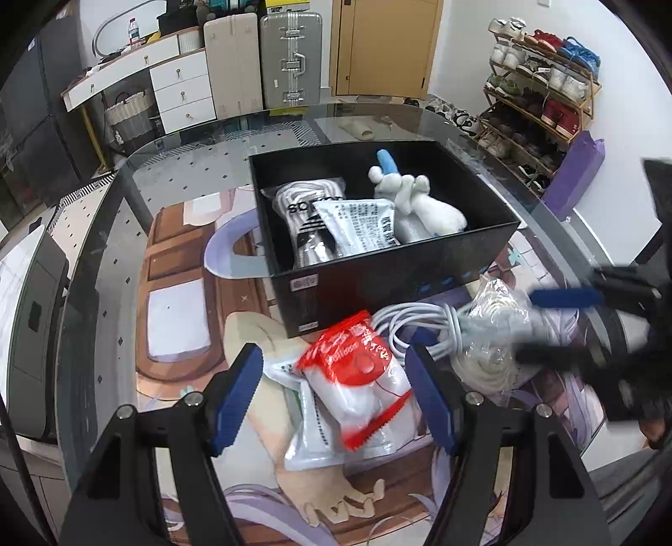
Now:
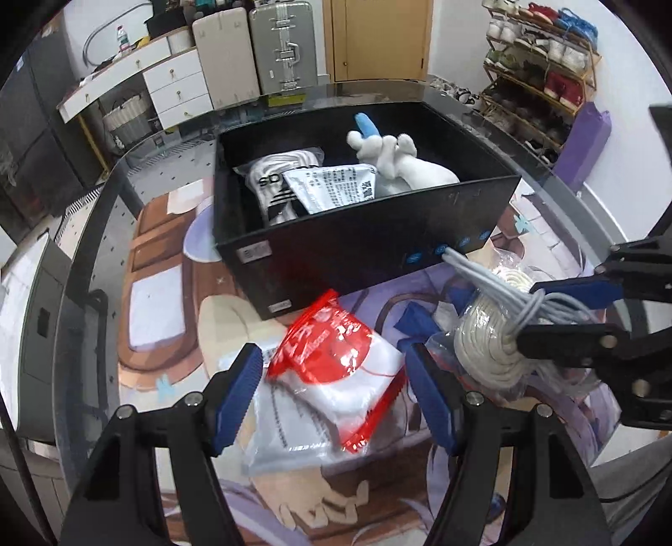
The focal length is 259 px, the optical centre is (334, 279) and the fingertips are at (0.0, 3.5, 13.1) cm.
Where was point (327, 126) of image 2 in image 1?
[351, 159]
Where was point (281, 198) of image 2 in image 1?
[309, 226]
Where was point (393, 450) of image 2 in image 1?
[405, 451]
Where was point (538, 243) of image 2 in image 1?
[528, 275]
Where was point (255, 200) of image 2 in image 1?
[284, 226]
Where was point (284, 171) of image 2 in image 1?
[312, 200]
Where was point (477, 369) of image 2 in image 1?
[470, 377]
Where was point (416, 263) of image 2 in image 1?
[426, 292]
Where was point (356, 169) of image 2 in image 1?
[378, 204]
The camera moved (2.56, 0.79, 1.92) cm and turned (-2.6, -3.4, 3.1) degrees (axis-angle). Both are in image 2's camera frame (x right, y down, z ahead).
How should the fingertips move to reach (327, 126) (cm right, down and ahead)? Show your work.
In image 1: (351, 159)
Lens distortion: large, but it mostly cancels out here
With the camera's turn undone = (351, 159) rotated by (2.6, 3.4, -3.1) degrees = (360, 143)
Shift in x = 360 - 327 = 33 px
Pixels from centre = 360 - 334 = 26 px
Depth = (focal length * move right - pixels from centre * move ahead) / shift = (259 * 2.56 - 26 * 1.92) / 33 = (663.04 - 49.92) / 33 = 613.12 / 33 = 18.6 cm
Right of the camera ≈ -0.5 cm
Down from the camera ≈ -12.6 cm
Offset = (right, down, depth) - fingertips = (-0.5, -12.6, 18.6) - (0.0, 3.5, 13.1) = (-0.5, -16.1, 5.5) cm
Between the fingers? no
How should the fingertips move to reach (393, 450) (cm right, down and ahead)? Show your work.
In image 1: (405, 451)
Lens distortion: too large to triangulate
Estimated depth ≈ 11.3 cm
Right of the camera ≈ 3.2 cm
Down from the camera ≈ 9.1 cm
Offset = (right, down, depth) - fingertips = (3.2, 9.1, 11.3) - (0.0, 3.5, 13.1) = (3.2, 5.6, -1.8) cm
Between the fingers? no
